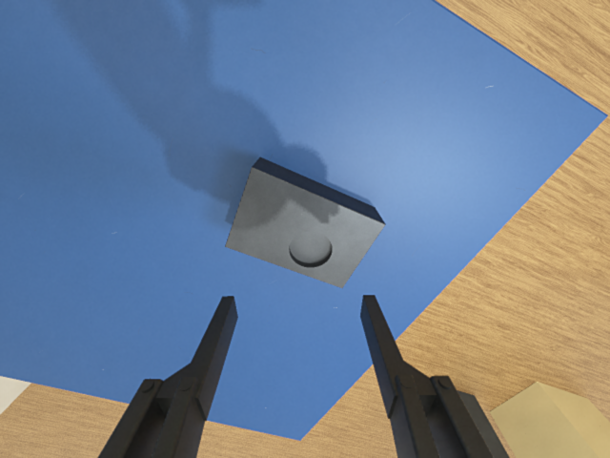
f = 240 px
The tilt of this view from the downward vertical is 28°.
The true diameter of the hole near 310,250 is 4 cm.
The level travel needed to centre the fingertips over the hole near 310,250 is 2 cm.
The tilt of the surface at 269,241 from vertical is 90°.
